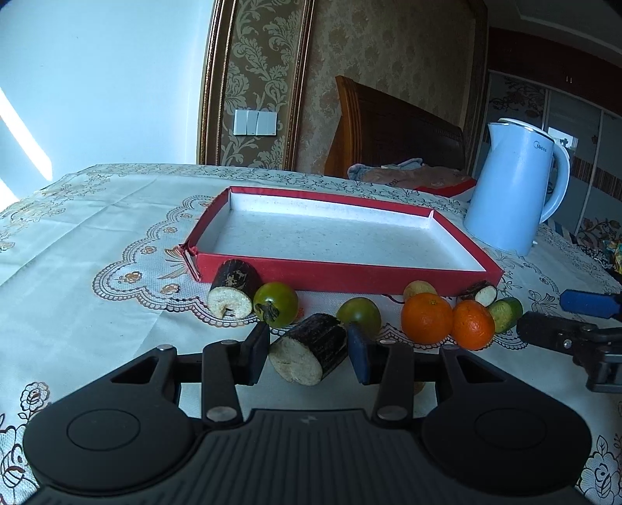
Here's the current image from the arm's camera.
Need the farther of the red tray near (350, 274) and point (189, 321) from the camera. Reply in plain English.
Comparing point (189, 321) and the red tray near (350, 274), the more distant object is the red tray near (350, 274).
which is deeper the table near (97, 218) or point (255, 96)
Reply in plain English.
From the camera's viewpoint, the farther of the table near (97, 218) and point (255, 96) is point (255, 96).
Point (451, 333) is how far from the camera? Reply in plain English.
Measured from the camera, point (451, 333) is 20.9 cm away.
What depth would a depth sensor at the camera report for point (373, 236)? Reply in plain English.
The depth of point (373, 236) is 37.0 cm.
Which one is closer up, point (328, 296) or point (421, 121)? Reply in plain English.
Between point (328, 296) and point (421, 121), the lens is nearest to point (328, 296).
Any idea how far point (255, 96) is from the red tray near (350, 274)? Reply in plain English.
From point (255, 96) to the red tray near (350, 274) it is 87.3 cm.
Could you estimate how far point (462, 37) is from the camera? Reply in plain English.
From the viewpoint of this photo, point (462, 37) is 172.3 cm away.
